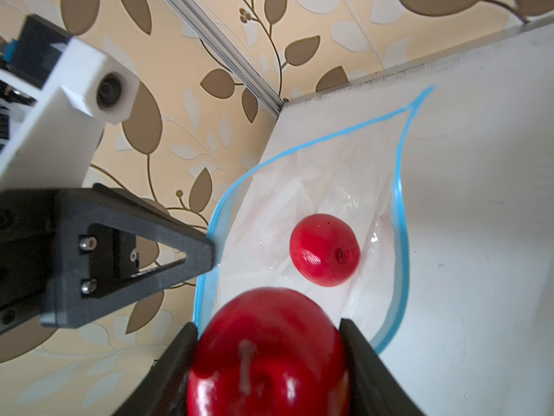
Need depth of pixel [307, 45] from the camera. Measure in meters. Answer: 0.500
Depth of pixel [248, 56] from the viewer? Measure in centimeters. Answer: 59.7
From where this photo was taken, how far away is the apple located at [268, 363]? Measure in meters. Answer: 0.072
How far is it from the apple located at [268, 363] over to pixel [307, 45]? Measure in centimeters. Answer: 57.2
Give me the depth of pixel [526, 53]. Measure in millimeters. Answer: 303
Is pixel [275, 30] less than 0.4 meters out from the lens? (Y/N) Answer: N
